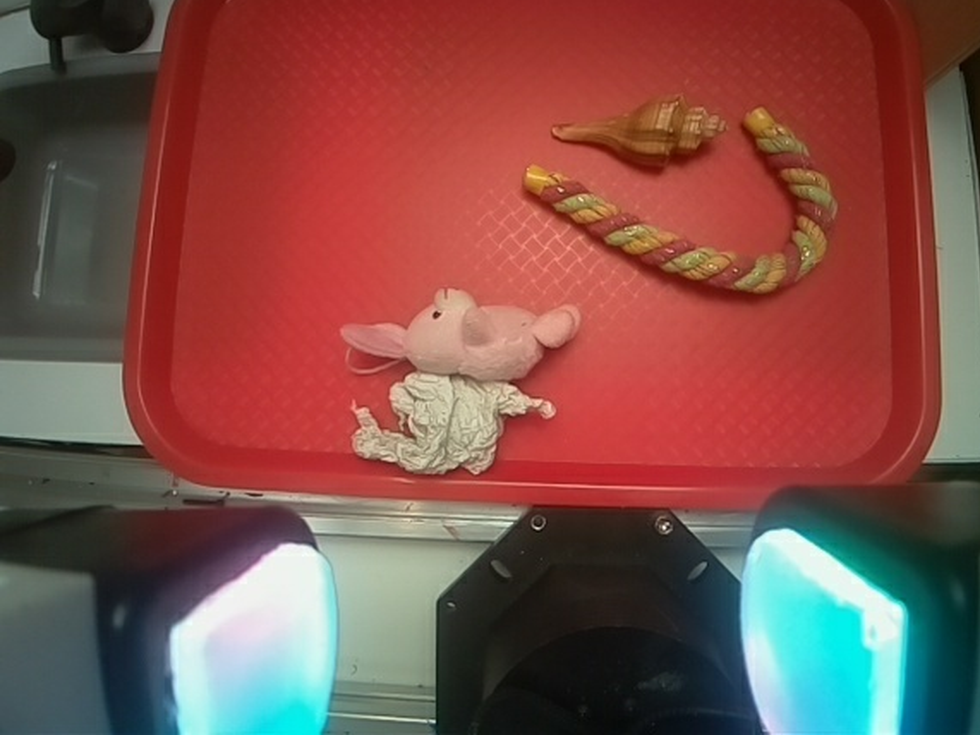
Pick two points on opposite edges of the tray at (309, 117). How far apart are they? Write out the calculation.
Physical span ≈ 42.7 cm
Edges: (141, 209), (928, 227)
Span in the image = √((928 − 141)² + (227 − 209)²) = 787 px
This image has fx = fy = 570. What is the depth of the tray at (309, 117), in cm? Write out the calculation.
Distance from the camera = focal length × physical span / span in the image = 570 × 42.7 / 787 = 30.9 cm
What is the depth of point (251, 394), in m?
0.30
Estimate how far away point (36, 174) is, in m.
0.33
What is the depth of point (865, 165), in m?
0.30
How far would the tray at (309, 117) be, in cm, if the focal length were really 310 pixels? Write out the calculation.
Distance from the camera = focal length × physical span / span in the image = 310 × 42.7 / 787 = 16.8 cm
